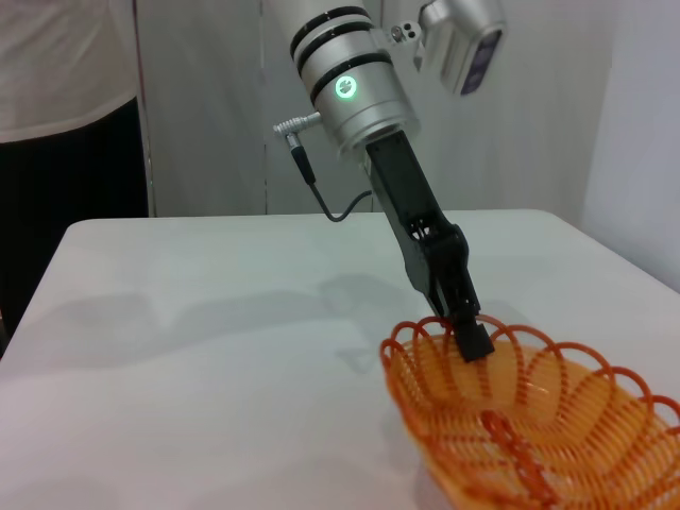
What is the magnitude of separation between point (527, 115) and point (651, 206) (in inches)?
17.97

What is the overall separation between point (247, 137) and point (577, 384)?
1644 millimetres

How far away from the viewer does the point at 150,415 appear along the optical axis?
1.405 feet

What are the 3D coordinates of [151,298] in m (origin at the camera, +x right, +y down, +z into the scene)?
(-0.176, 0.037, 0.580)

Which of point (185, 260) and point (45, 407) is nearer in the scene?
point (45, 407)

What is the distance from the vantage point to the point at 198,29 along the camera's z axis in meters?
1.769

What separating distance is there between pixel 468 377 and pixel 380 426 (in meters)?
0.067

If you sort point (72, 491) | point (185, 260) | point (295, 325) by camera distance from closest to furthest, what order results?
point (72, 491)
point (295, 325)
point (185, 260)

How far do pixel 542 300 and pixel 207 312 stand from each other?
30.7 centimetres

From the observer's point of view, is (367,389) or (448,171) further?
(448,171)

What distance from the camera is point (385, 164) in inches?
15.68

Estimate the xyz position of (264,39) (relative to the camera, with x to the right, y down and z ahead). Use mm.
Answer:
(-236, -616, 1836)

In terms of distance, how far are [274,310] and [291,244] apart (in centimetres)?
15.4

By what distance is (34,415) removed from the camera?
0.421 meters

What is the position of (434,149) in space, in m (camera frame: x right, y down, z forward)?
(0.207, -0.257, 1.534)

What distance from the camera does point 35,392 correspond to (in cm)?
44.3

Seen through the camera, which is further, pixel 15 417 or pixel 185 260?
pixel 185 260

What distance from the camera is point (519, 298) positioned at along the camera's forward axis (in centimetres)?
60.6

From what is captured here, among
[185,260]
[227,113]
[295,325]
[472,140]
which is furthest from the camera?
[227,113]

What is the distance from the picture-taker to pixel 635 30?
71.1 cm

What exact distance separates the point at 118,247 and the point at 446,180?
931mm

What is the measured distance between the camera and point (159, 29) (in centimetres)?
174.3

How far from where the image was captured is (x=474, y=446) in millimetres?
381
